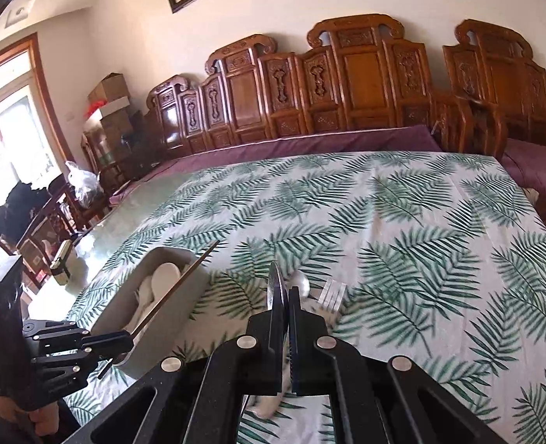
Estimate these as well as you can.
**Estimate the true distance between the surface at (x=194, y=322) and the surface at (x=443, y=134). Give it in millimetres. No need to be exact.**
Approx. 1028 millimetres

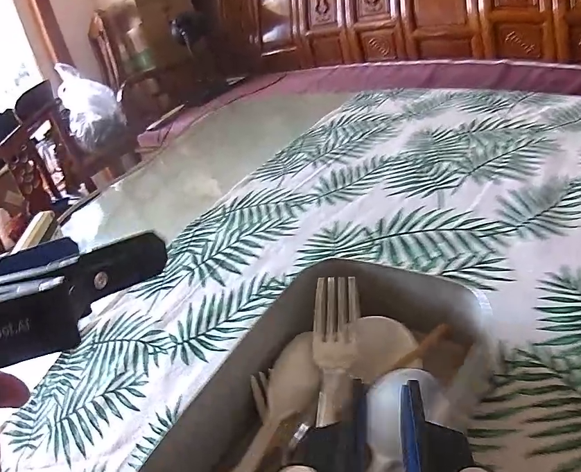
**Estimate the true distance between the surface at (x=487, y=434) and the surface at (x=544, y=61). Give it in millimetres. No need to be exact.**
Approx. 1161 millimetres

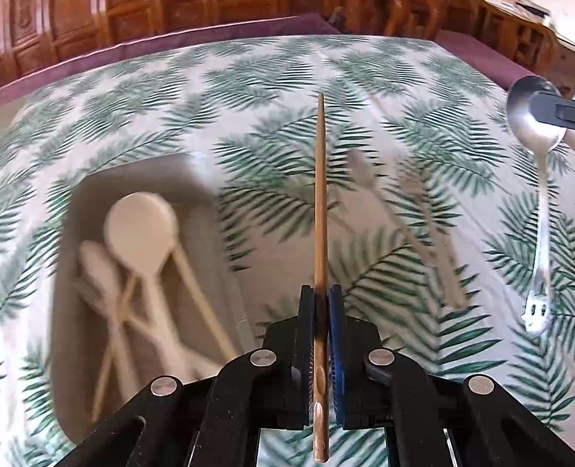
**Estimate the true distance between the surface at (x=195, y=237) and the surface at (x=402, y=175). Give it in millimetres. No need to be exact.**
Approx. 213 millimetres

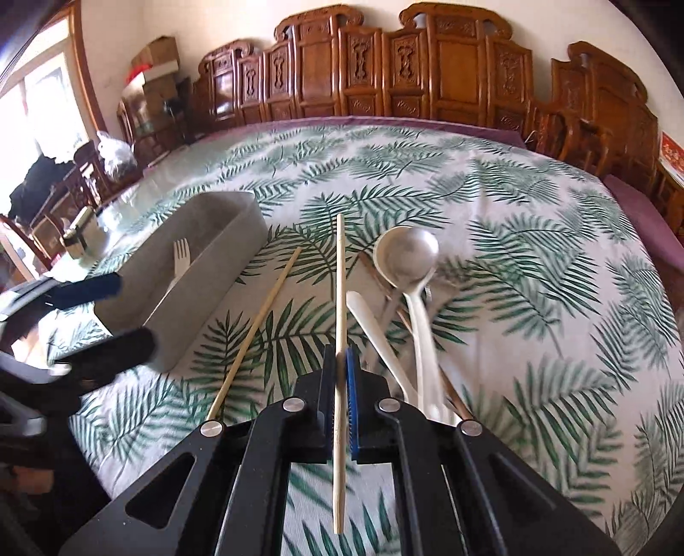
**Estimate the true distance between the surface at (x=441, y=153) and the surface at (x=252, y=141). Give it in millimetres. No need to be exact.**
Approx. 500 millimetres

